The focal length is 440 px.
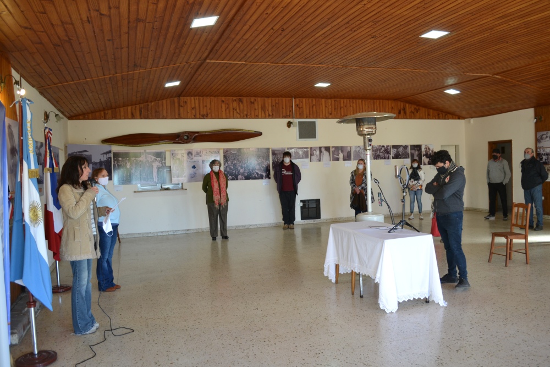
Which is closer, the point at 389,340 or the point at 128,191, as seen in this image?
the point at 389,340

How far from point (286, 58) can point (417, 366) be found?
4617mm

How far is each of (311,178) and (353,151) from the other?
1299 millimetres

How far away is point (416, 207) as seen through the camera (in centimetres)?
1147

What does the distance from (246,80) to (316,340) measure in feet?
18.0

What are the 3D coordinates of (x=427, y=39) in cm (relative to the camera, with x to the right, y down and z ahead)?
(194, -183, 564)

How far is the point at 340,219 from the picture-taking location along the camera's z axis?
10.8 meters

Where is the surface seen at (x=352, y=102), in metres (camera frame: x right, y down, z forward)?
(1.88, -1.96, 10.74)

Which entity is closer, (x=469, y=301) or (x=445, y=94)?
(x=469, y=301)

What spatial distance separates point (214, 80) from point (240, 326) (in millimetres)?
5040

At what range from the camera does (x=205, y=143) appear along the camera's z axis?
31.6ft

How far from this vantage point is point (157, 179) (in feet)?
30.7

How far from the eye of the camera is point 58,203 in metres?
4.39

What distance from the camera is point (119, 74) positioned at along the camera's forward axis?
5867mm

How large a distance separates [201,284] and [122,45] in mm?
2809

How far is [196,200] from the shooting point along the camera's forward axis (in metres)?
9.59

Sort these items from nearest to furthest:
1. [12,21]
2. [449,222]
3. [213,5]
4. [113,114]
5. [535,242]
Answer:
[12,21] → [213,5] → [449,222] → [535,242] → [113,114]

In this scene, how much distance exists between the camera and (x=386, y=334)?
11.8 feet

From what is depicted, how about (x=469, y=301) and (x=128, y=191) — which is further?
(x=128, y=191)

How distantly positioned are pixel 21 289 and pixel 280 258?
11.1 feet

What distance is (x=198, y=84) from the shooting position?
809cm

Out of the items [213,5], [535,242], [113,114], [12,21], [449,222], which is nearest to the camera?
[12,21]

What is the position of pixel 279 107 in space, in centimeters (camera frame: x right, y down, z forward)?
(10, -176, 1020)
